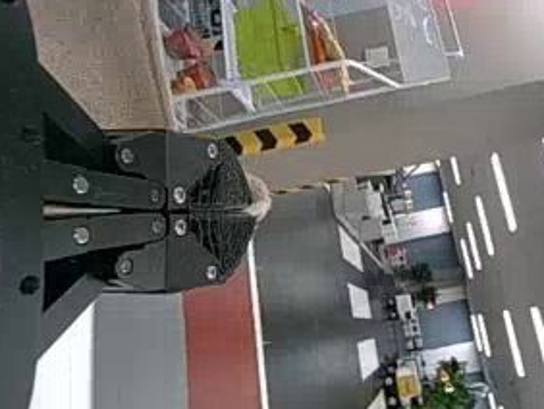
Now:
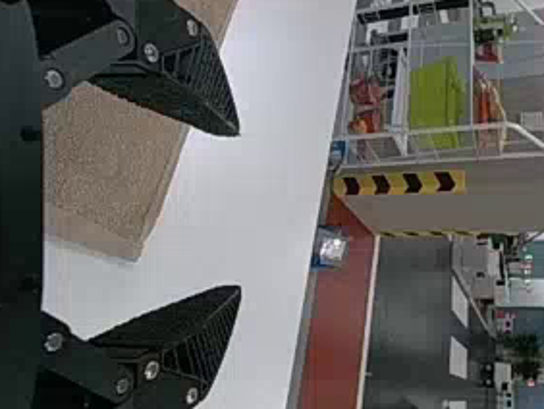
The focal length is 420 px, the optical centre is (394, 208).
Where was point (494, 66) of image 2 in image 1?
[325, 1]
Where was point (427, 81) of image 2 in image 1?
[253, 24]
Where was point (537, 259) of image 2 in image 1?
[416, 192]
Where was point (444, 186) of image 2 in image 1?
[301, 137]
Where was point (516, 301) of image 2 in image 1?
[404, 236]
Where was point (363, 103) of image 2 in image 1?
[185, 57]
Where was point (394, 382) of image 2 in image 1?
[299, 340]
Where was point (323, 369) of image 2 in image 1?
[212, 351]
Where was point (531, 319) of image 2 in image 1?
[420, 249]
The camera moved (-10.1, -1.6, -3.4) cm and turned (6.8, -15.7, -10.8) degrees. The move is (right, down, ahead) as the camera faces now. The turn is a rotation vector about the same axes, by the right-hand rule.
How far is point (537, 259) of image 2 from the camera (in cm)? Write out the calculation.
Same point in image 1: (416, 192)
Lens distortion: small
With the camera's turn undone = (416, 192) rotated by (-6.8, 15.7, 10.8) degrees = (534, 258)
Parallax in x = 534 - 537 = -3 px, too small to triangulate
Depth ≈ 1176.4 cm
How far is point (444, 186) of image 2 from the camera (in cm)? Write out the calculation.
Same point in image 1: (301, 137)
Lens distortion: small
With the camera's turn undone = (301, 137) rotated by (-6.8, 15.7, 10.8) degrees = (427, 183)
Parallax in x = 427 - 444 = -17 px
Pixels from centre = 427 - 394 = 33 px
Depth = (focal length * move right - pixels from centre * move ahead) / parallax = (420 * (-10.1) - 33 * (-3.4)) / (-17) = (-4242 - (-112.2)) / (-17) = -4129.8 / (-17) = 242.9 cm
